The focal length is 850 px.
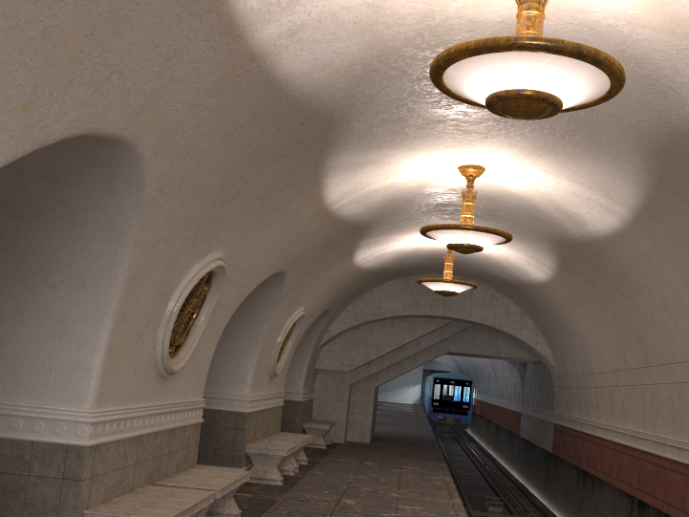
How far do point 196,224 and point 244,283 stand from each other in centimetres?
263

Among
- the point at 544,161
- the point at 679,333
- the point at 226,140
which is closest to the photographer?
the point at 226,140

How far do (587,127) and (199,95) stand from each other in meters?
3.50

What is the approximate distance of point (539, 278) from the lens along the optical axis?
14.4m

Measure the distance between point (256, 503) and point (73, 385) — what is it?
15.2 feet

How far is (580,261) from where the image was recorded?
11.5 meters

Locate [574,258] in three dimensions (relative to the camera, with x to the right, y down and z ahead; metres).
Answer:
(3.18, 0.00, 11.56)

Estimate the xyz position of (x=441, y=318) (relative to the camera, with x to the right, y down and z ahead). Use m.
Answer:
(2.24, 1.38, 19.32)

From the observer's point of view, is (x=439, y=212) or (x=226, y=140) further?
(x=439, y=212)

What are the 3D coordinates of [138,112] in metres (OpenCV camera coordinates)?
(-1.14, -0.81, 4.78)

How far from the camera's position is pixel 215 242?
7598 millimetres

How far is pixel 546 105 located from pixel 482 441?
3478cm

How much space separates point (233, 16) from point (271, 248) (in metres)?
5.04

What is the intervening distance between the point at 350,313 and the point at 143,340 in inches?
466

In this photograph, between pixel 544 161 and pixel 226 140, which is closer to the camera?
pixel 226 140

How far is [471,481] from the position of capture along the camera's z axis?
24.5 m

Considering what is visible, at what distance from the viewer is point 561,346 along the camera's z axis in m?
16.8

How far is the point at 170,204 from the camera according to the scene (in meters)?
6.12

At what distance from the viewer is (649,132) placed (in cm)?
657

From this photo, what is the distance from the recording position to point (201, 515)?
25.7 feet

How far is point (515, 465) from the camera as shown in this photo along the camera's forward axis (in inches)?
1005

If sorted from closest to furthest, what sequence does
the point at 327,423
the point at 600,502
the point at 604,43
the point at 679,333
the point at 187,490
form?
the point at 604,43
the point at 187,490
the point at 679,333
the point at 600,502
the point at 327,423
